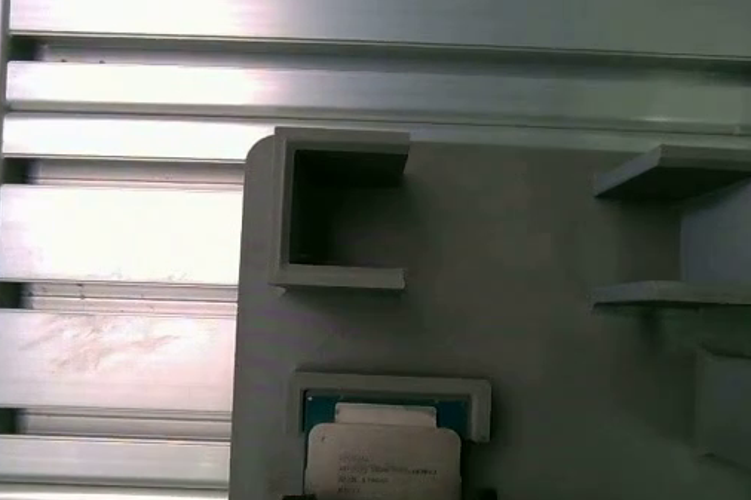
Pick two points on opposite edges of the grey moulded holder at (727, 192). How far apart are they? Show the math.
True size: about 3.9 cm
Edge pixels: (690, 147), (690, 304)
Size in pixels = 304 - 147 = 157 px
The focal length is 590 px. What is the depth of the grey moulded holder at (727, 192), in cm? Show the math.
Distance from the camera = focal length * true size / size in pixels = 590 * 3.9 / 157 = 14.7 cm
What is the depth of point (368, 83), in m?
0.189
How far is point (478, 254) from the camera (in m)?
0.179
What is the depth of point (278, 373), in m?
0.177
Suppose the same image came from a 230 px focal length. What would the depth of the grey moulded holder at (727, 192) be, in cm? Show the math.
Distance from the camera = focal length * true size / size in pixels = 230 * 3.9 / 157 = 5.7 cm
